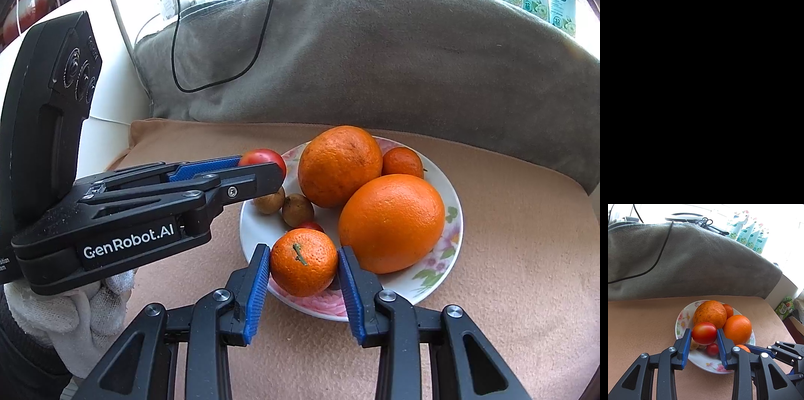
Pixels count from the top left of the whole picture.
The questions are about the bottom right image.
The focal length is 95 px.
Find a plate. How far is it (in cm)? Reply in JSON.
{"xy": [681, 318], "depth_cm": 18.4}
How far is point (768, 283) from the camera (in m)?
0.344
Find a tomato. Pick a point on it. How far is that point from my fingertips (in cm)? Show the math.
Where the fingertips would meet: at (704, 331), depth ≈ 13.1 cm
Tomato: at (704, 333), depth ≈ 11.1 cm
Forward = object depth - fingertip depth = 11.1 - 13.1 = -2.0 cm
Right of the fingertips ≈ 0.0 cm
Down from the fingertips ≈ -0.3 cm
Total distance = sqrt(forward^2 + right^2 + down^2) = sqrt((-2.0)^2 + 0.0^2 + (-0.3)^2) = 2.0 cm
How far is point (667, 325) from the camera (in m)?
0.192
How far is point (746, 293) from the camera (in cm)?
34.7
